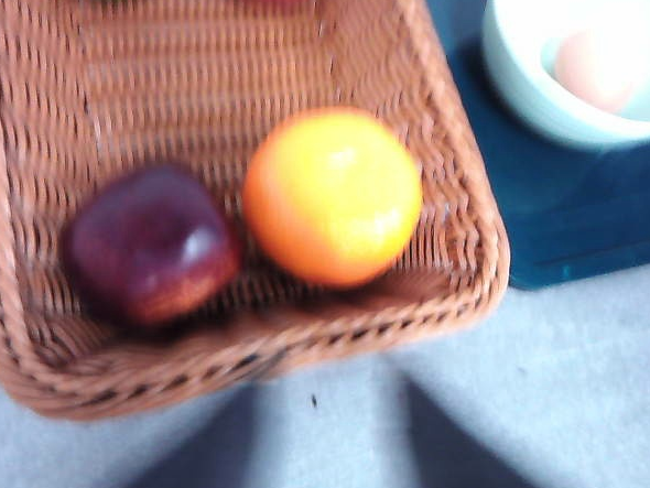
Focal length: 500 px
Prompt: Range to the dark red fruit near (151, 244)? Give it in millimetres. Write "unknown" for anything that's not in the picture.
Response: 174 millimetres

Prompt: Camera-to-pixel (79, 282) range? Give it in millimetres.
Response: 179 millimetres

